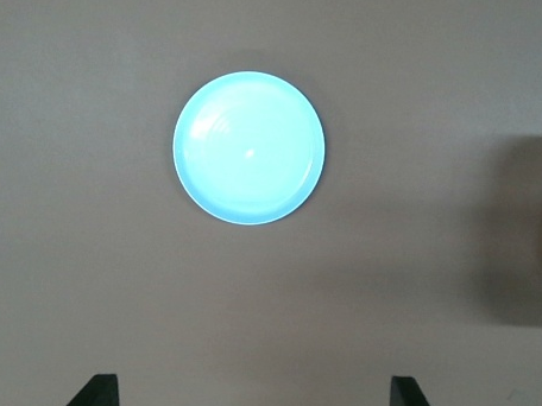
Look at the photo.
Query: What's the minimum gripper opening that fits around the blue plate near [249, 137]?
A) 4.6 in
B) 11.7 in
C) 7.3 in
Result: C)
